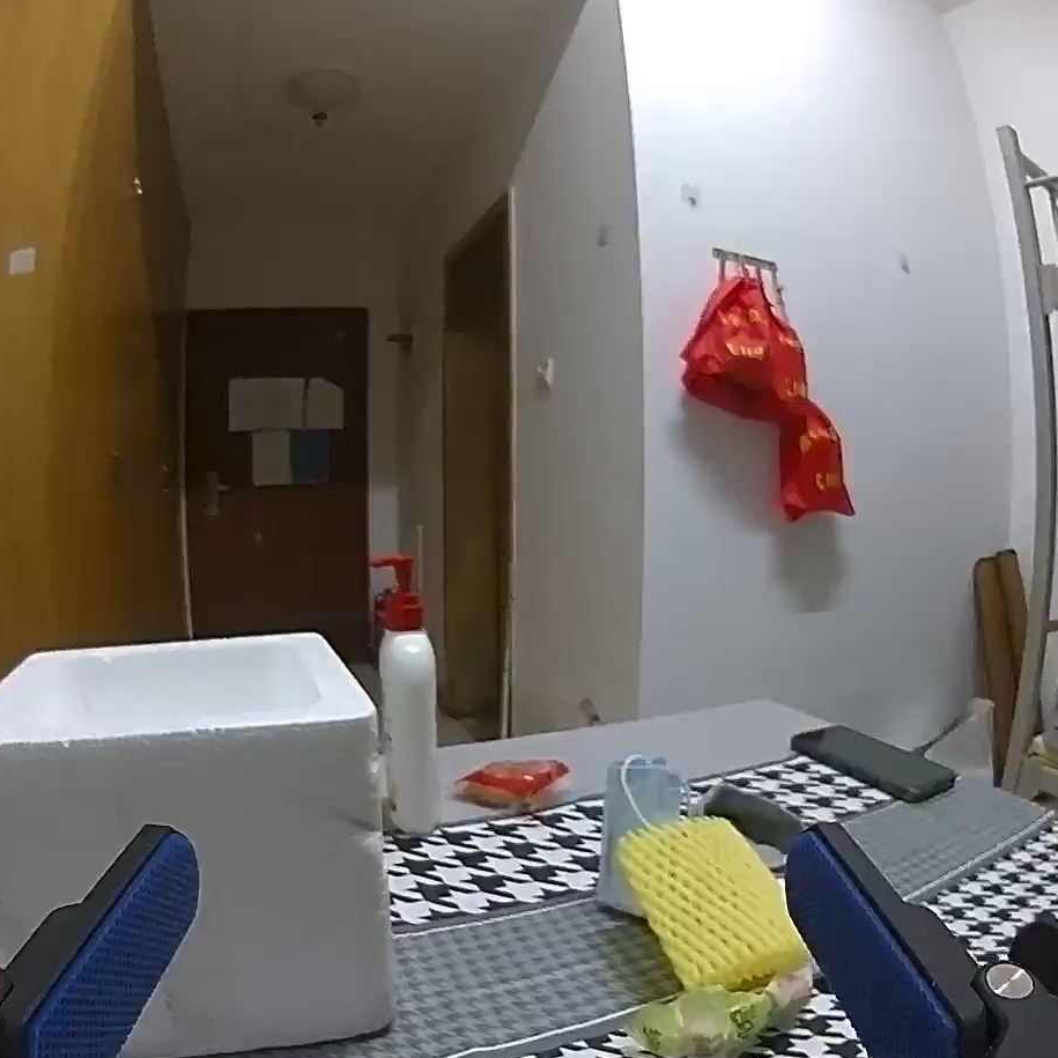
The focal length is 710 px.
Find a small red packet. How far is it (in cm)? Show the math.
Pixel: (500, 784)
Edges: (457, 784), (556, 784)
Span in pixels = 556 - 457 = 99 px
Real span ≈ 8.0 cm
Depth = focal length · real span / span in pixels = 710 · 8.0 / 99 = 57.4 cm
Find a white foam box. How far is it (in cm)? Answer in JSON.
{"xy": [243, 742], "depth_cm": 24.9}
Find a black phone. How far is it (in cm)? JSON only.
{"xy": [841, 747], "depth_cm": 61.3}
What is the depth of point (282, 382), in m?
3.712
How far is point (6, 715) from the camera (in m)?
0.258
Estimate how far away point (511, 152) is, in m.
2.095
